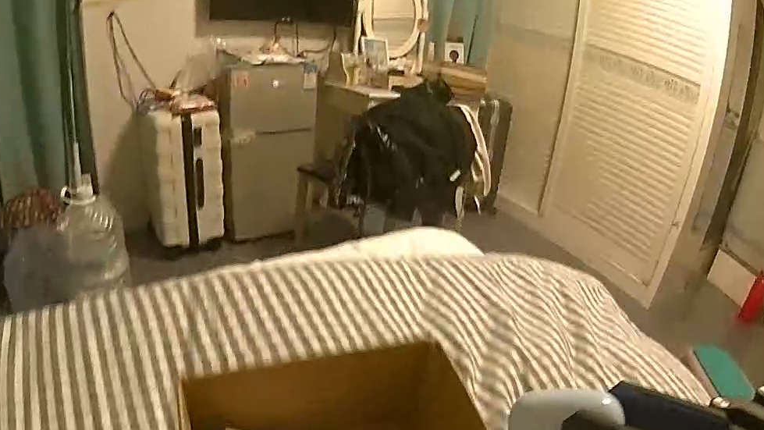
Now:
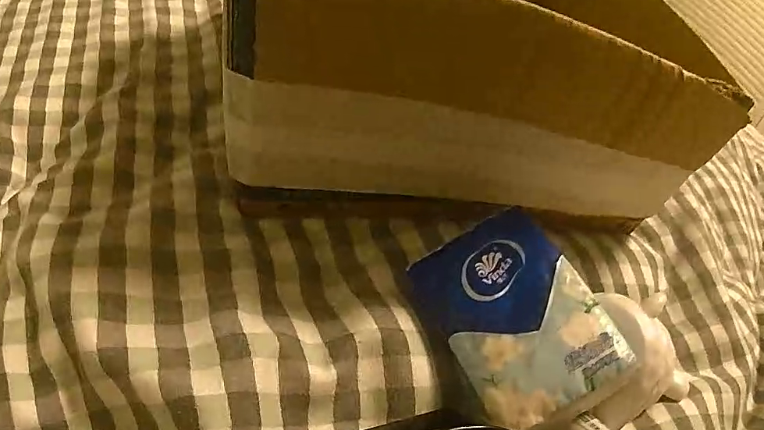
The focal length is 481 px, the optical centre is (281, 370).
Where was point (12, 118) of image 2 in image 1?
out of view
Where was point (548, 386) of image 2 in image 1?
out of view
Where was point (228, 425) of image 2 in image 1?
out of view
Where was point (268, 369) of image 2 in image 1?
out of view
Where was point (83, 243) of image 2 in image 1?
out of view
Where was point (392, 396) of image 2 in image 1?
out of view
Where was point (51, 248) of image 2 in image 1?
out of view
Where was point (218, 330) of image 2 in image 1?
out of view
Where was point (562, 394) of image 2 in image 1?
out of view
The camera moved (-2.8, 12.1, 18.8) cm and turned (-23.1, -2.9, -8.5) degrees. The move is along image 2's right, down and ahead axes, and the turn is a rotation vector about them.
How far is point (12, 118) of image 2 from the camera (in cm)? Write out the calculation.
Same point in image 1: out of view, so can't triangulate
Depth by eye ~ 19.7 cm
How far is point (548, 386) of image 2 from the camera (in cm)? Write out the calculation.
Same point in image 1: out of view, so can't triangulate
Depth by eye ~ 12.5 cm
